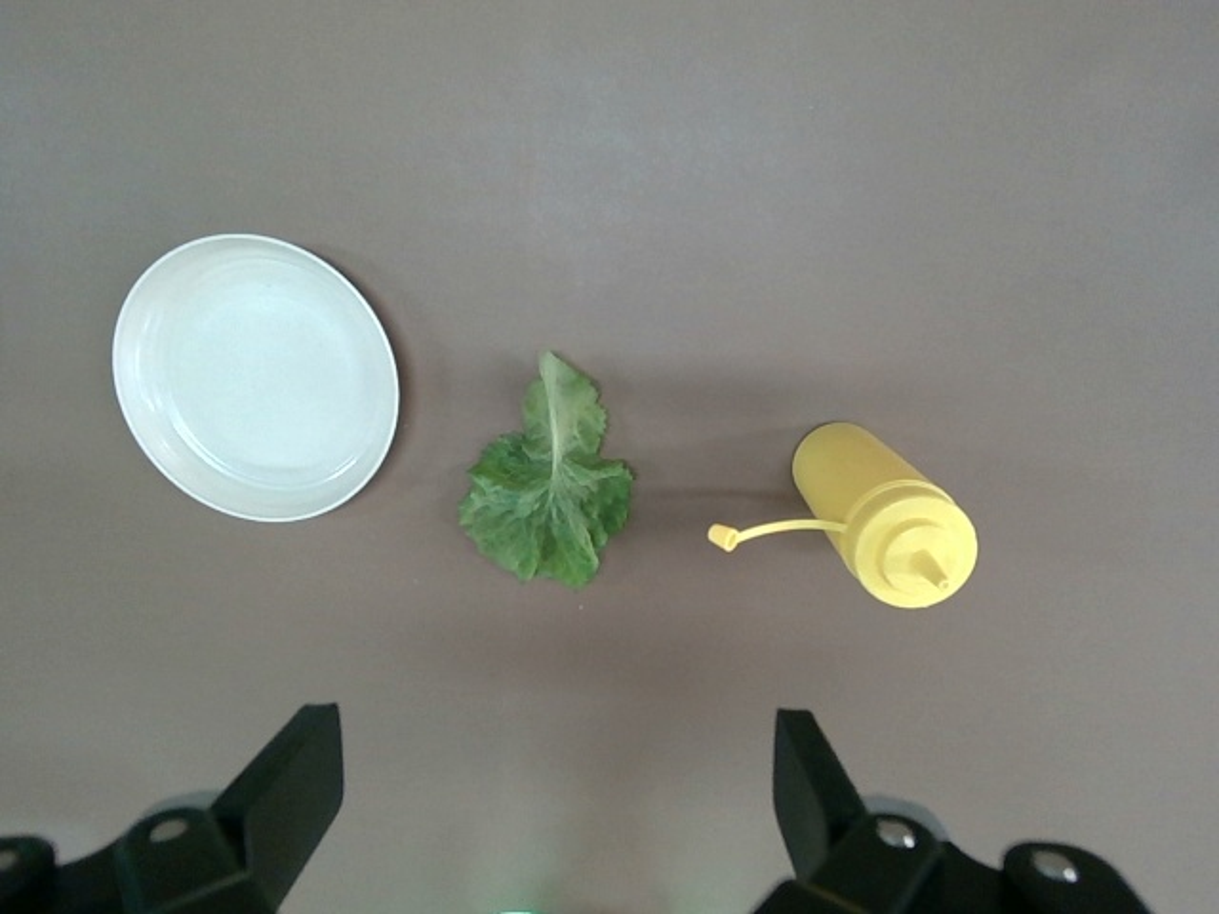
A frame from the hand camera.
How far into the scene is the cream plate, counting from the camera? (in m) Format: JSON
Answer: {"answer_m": 0.522}
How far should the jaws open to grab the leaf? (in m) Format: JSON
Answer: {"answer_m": 0.112}
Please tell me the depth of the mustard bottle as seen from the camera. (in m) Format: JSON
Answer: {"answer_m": 0.359}
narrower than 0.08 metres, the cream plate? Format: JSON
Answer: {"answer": false}
